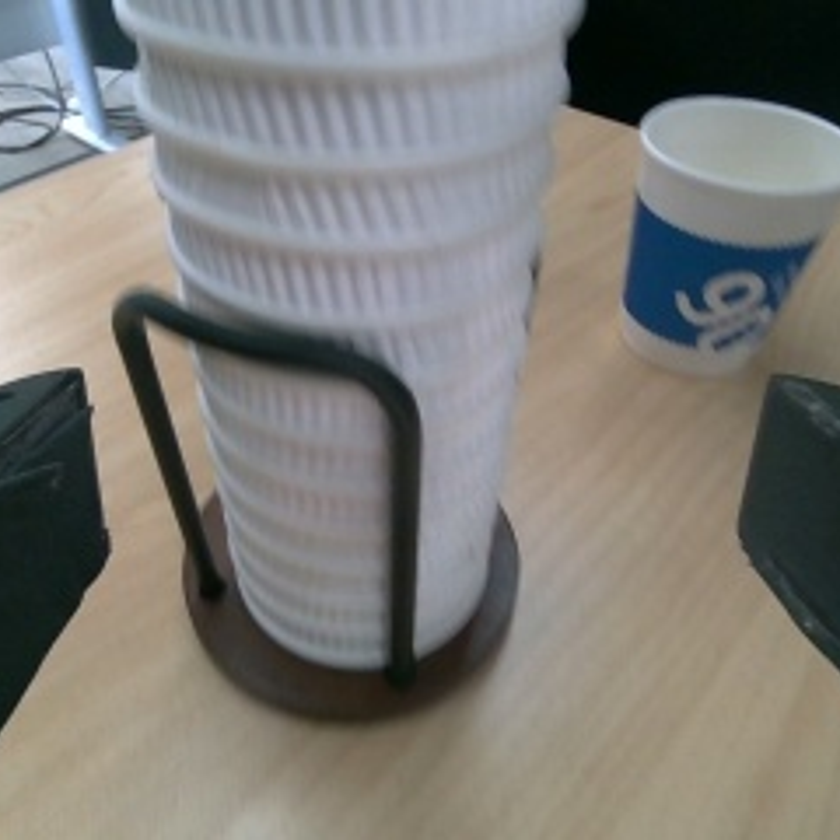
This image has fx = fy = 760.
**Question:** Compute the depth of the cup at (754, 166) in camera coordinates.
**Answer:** That's 30.5 centimeters.

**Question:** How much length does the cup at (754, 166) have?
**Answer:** Best guess, 10.9 centimeters.

